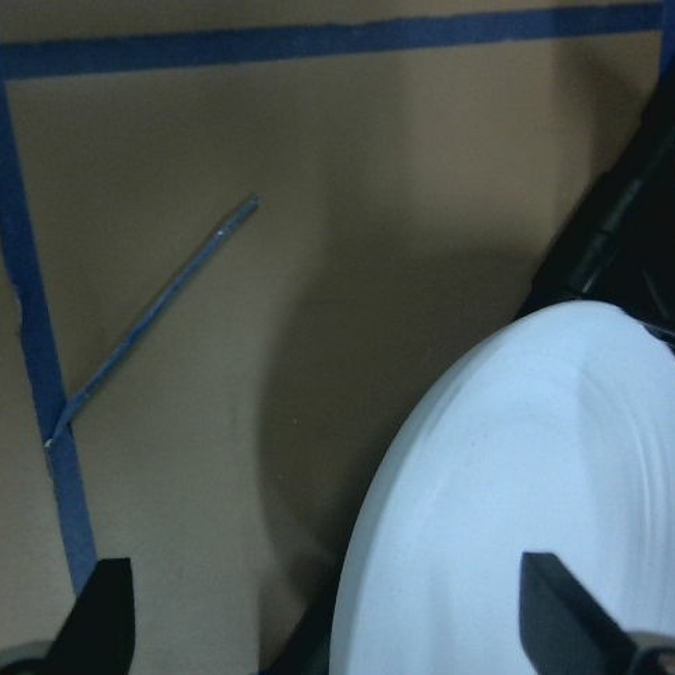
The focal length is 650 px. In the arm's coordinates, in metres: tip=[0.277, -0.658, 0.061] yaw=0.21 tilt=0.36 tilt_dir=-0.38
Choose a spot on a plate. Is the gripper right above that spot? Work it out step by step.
Plate: at (556, 442)
Going straight down, the gripper lands at: (247, 452)
Gap right in the picture ≈ 0.113 m
Gap up in the picture ≈ -0.006 m
Picture right, in the arm's axes = (cos(yaw), sin(yaw)) = (cos(0.21), sin(0.21)) = (0.978, 0.208)
Picture up, in the arm's axes = (-sin(yaw), cos(yaw)) = (-0.208, 0.978)
Move = gap right · picture right + gap up · picture up = 0.113 · (0.978, 0.208) + (-0.006) · (-0.208, 0.978) = (0.112, 0.018) m
New position = tip + move = (0.277, -0.658) + (0.112, 0.018) = (0.389, -0.640) m
Length of the move = √(0.112² + 0.018²) = 0.113 m
Lined up (within 0.02 m)? 0.113 ≥ 0.02, so no
